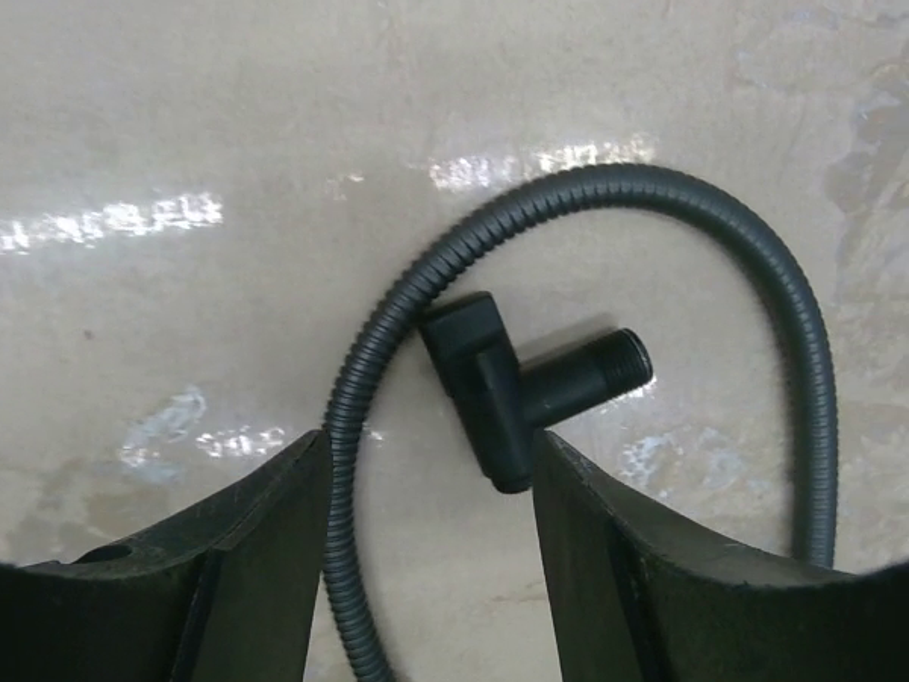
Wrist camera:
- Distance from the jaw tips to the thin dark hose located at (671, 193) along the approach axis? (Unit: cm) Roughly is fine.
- 8 centimetres from the fingertips.
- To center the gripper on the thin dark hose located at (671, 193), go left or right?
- I'd say right.
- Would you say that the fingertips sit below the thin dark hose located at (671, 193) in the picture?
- Yes.
